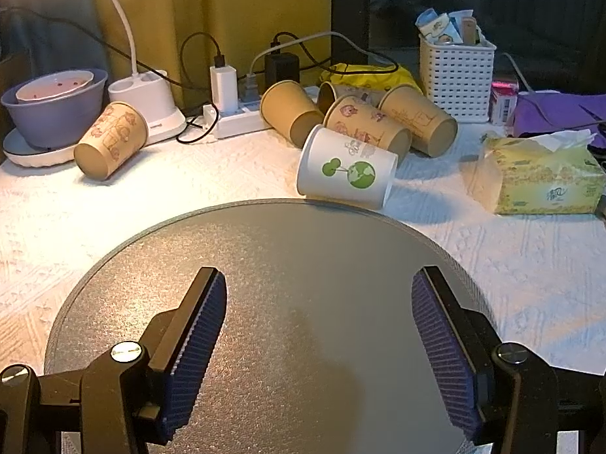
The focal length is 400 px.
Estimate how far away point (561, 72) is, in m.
0.864
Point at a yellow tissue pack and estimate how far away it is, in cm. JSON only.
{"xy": [540, 175], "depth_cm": 33.8}
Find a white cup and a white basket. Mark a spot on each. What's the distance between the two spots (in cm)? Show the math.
White cup: at (343, 169), depth ≈ 35.9 cm
White basket: at (456, 72), depth ≈ 52.3 cm
Difference in the image plane ≈ 21.4 cm
Depth difference = 52.3 − 35.9 = 16.4 cm
Total distance = √(difference in the image plane² + depth difference²) = √(21.4² + 16.4²) = 27.0 cm
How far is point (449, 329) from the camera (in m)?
0.086
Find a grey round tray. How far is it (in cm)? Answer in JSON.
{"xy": [318, 388], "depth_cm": 21.2}
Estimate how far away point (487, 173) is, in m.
0.378
